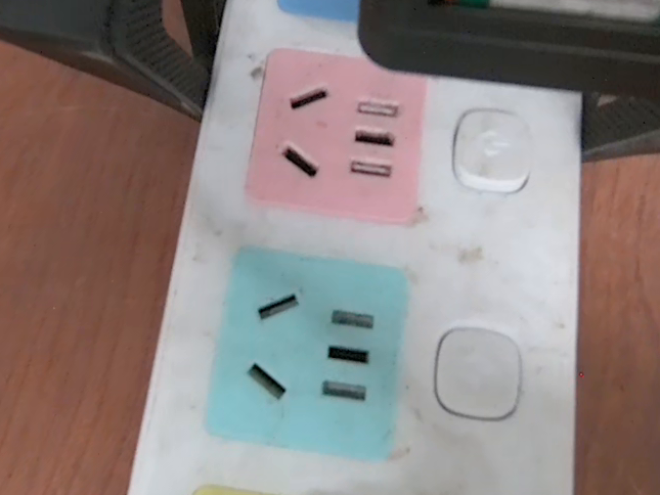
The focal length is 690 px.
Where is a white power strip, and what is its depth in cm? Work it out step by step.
Position in the image: (468, 487)
Edge pixels: (147, 402), (573, 413)
Apparent span = √((573 − 147)² + (413 − 402)²) = 426 px
Physical span ≈ 7.4 cm
Distance from the camera = focal length × physical span / apparent span = 690 × 7.4 / 426 = 12.0 cm
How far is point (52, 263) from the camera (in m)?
0.161
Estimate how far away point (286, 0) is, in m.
0.140
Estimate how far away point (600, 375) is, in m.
0.156
